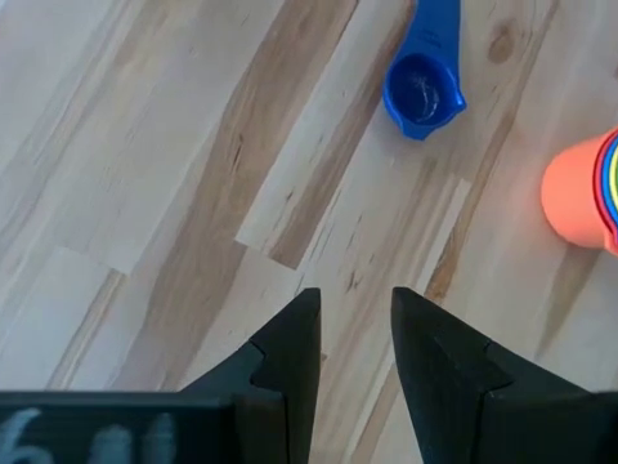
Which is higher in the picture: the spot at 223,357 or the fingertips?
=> The fingertips
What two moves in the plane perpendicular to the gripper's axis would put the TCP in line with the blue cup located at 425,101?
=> Right by 2.4 inches; up by 1.7 inches
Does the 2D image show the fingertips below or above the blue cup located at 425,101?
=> Below
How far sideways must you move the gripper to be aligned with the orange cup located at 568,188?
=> Right by 6.2 inches
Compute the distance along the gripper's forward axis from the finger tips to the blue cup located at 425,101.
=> About 8.2 inches
